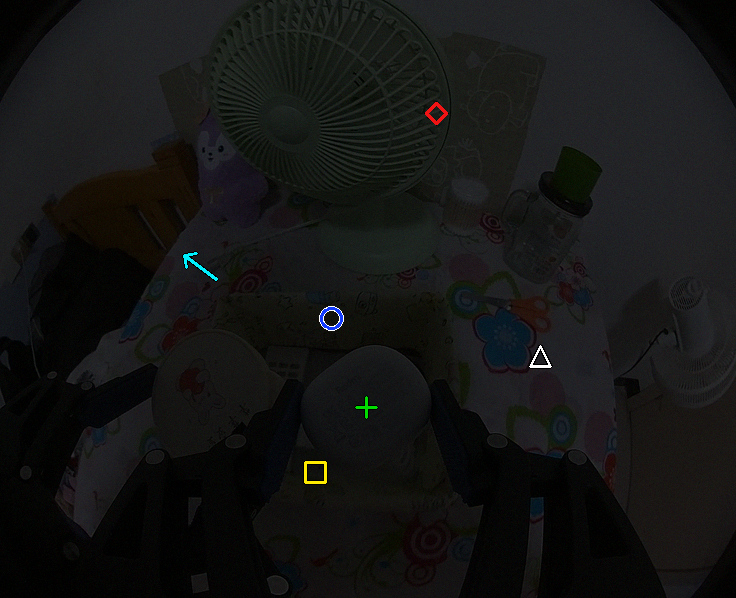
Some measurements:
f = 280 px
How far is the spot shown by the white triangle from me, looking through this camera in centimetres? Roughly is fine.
Approx. 29 cm.
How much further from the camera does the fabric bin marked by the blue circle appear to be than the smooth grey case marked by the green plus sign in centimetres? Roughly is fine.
Approx. 14 cm.
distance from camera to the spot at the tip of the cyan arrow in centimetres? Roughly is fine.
Approx. 40 cm.
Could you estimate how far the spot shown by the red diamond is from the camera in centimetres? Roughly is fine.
Approx. 15 cm.
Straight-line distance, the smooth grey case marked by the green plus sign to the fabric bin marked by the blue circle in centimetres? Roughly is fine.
Approx. 14 cm.
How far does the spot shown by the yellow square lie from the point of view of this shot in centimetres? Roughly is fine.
Approx. 23 cm.
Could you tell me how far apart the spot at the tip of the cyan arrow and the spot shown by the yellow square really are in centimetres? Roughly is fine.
Approx. 39 cm.
